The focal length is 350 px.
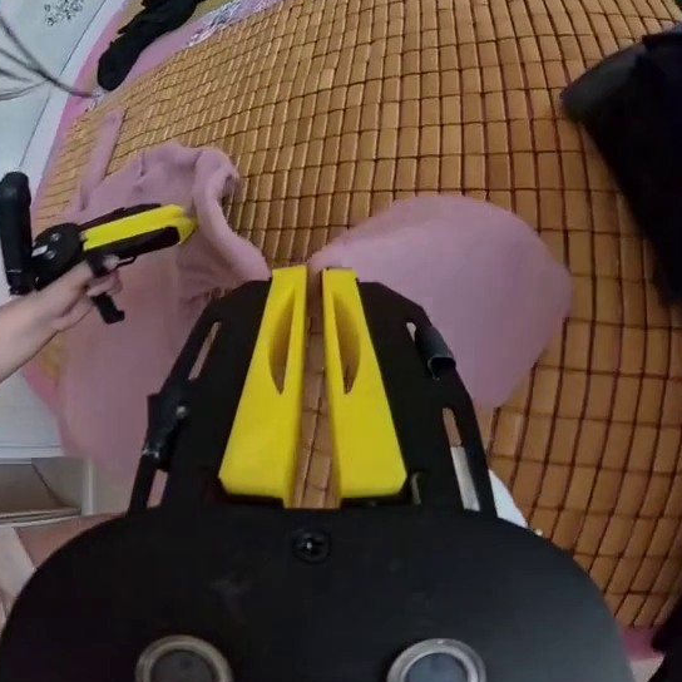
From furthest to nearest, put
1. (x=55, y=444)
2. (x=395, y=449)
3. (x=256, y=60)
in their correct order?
(x=55, y=444) → (x=256, y=60) → (x=395, y=449)

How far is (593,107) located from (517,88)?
92 millimetres

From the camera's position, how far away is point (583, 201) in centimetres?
25.9

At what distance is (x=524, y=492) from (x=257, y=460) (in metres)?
0.294

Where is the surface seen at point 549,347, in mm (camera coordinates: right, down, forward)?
(177, 12, 273)

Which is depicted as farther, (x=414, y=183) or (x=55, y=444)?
(x=55, y=444)

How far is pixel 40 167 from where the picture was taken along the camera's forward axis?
92.8cm

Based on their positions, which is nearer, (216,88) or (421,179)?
(421,179)

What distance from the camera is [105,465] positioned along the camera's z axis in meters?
0.557

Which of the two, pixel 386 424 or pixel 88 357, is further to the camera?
pixel 88 357

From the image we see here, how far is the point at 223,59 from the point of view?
1.647ft

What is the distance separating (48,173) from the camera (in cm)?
90.8

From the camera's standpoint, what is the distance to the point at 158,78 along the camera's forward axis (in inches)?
24.03

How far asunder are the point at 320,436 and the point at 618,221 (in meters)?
0.349

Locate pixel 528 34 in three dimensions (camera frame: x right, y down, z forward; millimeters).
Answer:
(232, -337, 270)

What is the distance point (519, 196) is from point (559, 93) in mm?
128

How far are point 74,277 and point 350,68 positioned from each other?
42.9cm

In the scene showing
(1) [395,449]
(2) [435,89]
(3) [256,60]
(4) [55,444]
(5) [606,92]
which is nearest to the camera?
(1) [395,449]

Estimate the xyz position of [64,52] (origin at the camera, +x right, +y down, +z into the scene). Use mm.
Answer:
(-1152, -1136, 814)

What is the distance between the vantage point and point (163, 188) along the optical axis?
497 millimetres

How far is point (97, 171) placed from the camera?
0.652 metres

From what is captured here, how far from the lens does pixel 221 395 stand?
0.076 metres

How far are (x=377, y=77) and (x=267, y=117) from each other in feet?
0.569
